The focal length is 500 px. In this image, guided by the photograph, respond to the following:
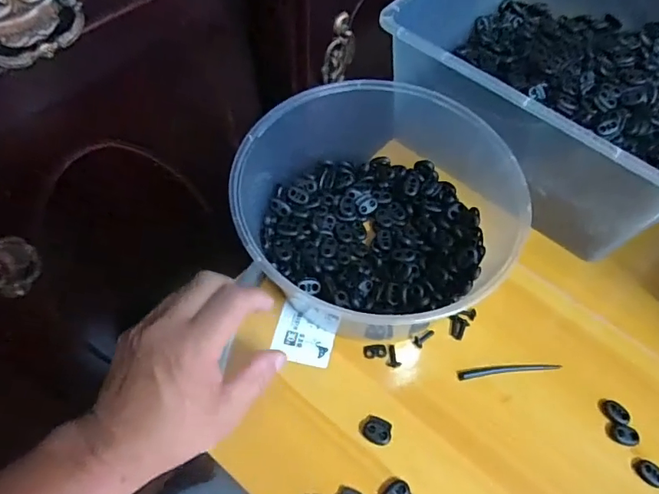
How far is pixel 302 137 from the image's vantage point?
46.2cm

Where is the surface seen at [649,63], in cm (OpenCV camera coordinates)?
(33.3, -19.2, 50.6)

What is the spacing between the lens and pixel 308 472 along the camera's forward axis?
1.227 ft

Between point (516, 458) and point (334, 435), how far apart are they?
0.14 meters

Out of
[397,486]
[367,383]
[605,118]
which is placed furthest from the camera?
[605,118]

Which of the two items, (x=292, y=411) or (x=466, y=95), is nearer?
(x=292, y=411)

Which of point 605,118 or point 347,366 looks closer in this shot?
point 347,366

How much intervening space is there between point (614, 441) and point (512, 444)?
0.267ft

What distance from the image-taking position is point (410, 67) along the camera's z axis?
467mm

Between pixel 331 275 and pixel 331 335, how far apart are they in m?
0.05

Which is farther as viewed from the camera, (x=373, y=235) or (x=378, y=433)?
(x=373, y=235)

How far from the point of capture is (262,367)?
35.3cm

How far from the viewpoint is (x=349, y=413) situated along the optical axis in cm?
39.5

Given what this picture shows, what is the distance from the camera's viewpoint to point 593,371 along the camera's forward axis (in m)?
0.41

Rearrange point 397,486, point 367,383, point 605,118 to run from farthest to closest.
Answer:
point 605,118 > point 367,383 > point 397,486

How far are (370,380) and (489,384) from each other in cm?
9.7

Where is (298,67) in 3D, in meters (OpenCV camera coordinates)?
(-0.030, -0.176, 0.497)

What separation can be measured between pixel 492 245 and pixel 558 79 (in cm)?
20.3

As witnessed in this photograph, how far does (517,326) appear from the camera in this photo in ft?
1.43

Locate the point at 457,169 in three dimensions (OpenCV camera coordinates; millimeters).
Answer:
(122, -74, 474)

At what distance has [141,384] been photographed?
1.019 feet

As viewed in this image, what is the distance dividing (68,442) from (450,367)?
0.28 m

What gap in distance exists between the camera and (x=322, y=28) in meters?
0.48
